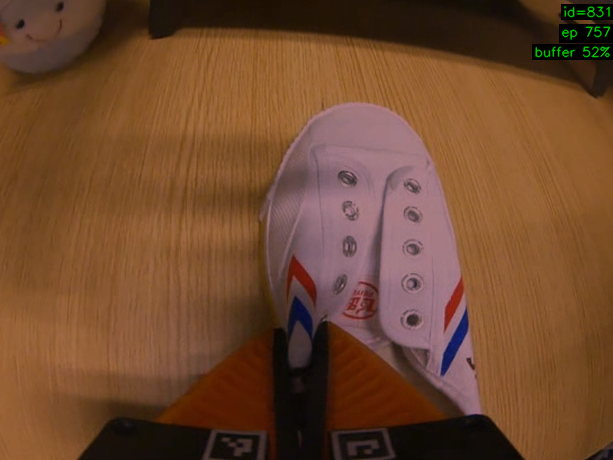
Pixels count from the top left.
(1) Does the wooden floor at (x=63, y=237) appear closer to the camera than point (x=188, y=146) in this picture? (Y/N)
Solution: Y
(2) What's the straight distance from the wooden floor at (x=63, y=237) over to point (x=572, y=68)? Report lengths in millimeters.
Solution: 582
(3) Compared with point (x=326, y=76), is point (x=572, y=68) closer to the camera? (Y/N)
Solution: N
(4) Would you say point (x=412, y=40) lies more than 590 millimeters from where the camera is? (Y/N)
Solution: N
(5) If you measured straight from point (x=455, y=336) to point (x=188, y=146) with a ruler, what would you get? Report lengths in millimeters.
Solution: 192
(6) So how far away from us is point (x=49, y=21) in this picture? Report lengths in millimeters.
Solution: 167
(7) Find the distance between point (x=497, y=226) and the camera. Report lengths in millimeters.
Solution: 219
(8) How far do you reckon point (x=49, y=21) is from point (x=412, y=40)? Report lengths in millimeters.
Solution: 321
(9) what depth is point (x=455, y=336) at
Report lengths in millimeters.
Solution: 151
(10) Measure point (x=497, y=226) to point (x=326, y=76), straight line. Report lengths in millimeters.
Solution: 178
